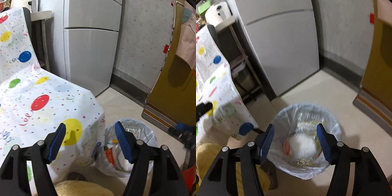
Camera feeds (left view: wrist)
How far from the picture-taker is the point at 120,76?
976mm

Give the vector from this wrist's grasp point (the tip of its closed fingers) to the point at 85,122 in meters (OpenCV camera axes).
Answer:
(-0.011, 0.004, 0.036)

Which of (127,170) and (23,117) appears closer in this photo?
(23,117)

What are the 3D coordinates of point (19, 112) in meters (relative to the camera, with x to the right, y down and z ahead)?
(-0.176, 0.031, 0.154)

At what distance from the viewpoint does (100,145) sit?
9.68 inches

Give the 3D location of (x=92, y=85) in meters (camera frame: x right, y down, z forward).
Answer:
(-0.041, -0.096, 0.746)

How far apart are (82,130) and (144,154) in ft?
0.376

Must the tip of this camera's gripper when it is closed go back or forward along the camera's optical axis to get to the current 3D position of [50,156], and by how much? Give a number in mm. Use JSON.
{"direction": "back", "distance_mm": 71}

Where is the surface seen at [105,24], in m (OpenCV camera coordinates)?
(0.060, -0.487, 0.472)

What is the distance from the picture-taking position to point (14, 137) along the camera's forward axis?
11.1 cm

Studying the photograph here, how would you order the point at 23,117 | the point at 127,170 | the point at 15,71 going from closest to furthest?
the point at 23,117, the point at 15,71, the point at 127,170

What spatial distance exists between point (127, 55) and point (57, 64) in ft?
2.103

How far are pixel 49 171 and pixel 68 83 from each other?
7.96 inches

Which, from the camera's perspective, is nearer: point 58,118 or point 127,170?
point 58,118

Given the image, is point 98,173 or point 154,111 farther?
point 154,111

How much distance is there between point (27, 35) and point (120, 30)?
783 mm

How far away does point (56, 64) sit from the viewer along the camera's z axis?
54.0cm

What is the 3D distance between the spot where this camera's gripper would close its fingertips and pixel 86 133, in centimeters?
3.7

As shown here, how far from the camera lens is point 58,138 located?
3.28 inches

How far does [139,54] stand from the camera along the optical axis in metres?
0.727

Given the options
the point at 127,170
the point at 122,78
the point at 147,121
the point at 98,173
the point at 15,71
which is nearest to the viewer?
the point at 15,71

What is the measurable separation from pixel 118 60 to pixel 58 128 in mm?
939

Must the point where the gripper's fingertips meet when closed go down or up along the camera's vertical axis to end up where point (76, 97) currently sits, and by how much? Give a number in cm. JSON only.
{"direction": "up", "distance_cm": 4.1}

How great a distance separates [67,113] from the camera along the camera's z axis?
16.3 cm

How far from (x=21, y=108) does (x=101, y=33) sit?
0.585 meters

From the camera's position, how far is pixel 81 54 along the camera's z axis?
0.476m

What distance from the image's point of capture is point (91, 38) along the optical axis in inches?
18.08
